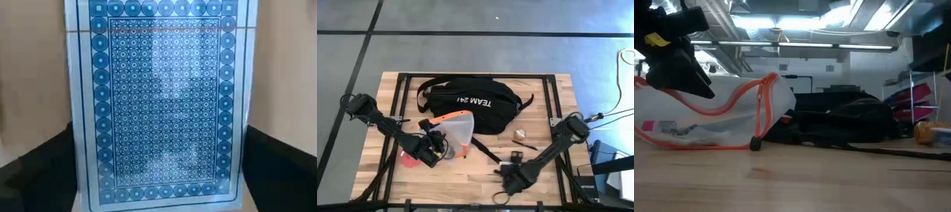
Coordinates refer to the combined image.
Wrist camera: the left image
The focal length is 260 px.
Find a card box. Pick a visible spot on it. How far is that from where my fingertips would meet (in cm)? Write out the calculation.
Where the fingertips would meet: at (163, 139), depth ≈ 10.9 cm
Card box: at (162, 94), depth ≈ 8.9 cm
Forward = object depth - fingertip depth = 8.9 - 10.9 = -2.0 cm
Right of the fingertips ≈ -0.2 cm
Down from the fingertips ≈ -1.9 cm
Distance = sqrt(forward^2 + right^2 + down^2) = sqrt((-2.0)^2 + (-0.2)^2 + (-1.9)^2) = 2.8 cm
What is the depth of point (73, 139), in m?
0.088
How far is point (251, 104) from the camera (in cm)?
13.2
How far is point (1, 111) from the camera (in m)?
0.110
